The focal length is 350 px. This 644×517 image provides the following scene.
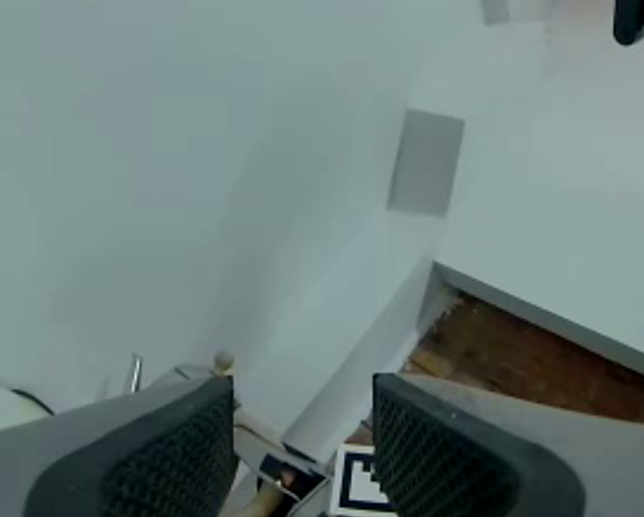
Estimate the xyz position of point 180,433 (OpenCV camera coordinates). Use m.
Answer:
(-0.036, 0.047, 0.087)

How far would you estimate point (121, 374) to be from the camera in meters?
0.52

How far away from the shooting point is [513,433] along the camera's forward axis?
0.253ft

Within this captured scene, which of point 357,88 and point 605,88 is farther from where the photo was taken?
point 605,88

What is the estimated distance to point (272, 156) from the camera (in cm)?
56.0

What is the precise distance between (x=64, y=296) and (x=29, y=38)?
1.060ft

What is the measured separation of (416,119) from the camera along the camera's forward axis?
73.4cm

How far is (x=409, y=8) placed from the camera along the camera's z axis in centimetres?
63.9

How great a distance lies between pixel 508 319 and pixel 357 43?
0.67m

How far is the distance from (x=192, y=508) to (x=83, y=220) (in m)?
0.42

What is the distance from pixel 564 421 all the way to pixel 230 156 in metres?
0.51

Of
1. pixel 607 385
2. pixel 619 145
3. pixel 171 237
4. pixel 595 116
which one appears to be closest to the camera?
pixel 171 237

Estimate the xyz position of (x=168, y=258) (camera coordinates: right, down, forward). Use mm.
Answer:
(-227, 4, 503)

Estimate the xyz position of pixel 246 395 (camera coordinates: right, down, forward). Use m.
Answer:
(-0.144, 0.270, 0.677)

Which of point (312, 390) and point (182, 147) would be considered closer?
point (182, 147)

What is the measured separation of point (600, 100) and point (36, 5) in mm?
1235

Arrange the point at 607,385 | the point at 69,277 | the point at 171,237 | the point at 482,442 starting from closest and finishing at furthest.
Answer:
the point at 482,442 → the point at 69,277 → the point at 171,237 → the point at 607,385

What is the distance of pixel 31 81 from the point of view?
28.8 centimetres

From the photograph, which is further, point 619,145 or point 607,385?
point 619,145

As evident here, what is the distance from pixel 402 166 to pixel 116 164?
596 mm

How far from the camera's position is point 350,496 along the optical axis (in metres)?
0.30

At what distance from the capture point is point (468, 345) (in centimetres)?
77.6

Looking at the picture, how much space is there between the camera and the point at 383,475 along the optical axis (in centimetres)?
11.5
